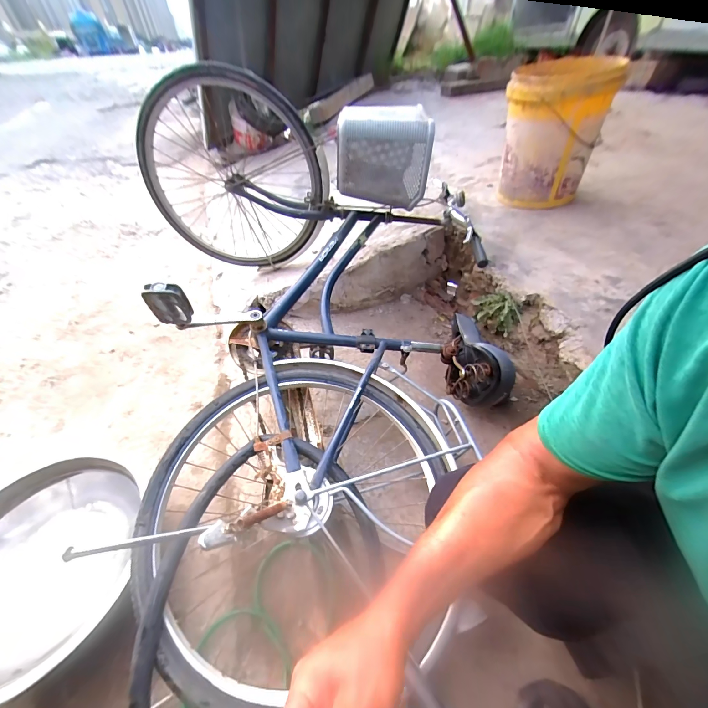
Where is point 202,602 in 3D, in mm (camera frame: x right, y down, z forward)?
(-270, 443, 562)

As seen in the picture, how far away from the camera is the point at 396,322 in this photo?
1.10 meters

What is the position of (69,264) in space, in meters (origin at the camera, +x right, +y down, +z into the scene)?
(-1.373, -0.432, 1.523)

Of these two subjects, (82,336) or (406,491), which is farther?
(82,336)

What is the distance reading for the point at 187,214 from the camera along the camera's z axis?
108.7 cm

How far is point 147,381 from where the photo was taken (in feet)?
3.15

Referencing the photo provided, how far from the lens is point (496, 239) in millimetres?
1044

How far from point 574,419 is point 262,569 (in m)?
0.59

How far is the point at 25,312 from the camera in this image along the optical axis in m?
1.24

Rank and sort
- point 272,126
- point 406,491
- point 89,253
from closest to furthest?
point 406,491 < point 89,253 < point 272,126

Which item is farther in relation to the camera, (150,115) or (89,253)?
(89,253)

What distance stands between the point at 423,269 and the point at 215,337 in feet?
2.56

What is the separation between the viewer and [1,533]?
59.0 cm

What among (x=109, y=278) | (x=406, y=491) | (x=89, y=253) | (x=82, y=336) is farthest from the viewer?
(x=89, y=253)

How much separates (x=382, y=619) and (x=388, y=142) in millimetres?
959

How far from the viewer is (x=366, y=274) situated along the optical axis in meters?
1.12

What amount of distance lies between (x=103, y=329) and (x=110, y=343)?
0.11 m

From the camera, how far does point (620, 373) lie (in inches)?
9.57

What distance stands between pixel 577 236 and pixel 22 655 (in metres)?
1.61

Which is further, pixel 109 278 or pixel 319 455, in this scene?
pixel 109 278

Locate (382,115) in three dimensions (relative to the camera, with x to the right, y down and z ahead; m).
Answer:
(0.083, -0.706, 0.933)

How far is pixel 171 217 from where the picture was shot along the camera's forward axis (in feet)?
3.56

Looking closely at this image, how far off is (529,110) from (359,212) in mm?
596
